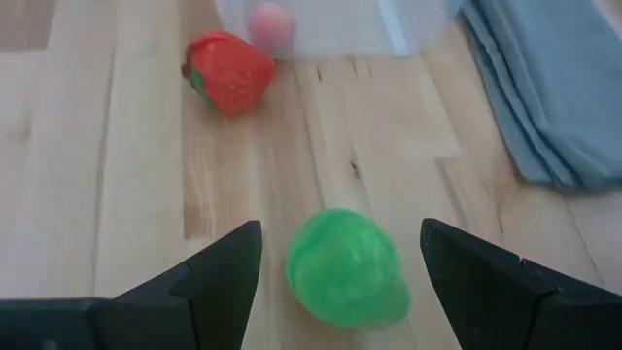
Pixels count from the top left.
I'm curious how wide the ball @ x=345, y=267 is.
5.0 centimetres
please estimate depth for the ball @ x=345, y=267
12.9 centimetres
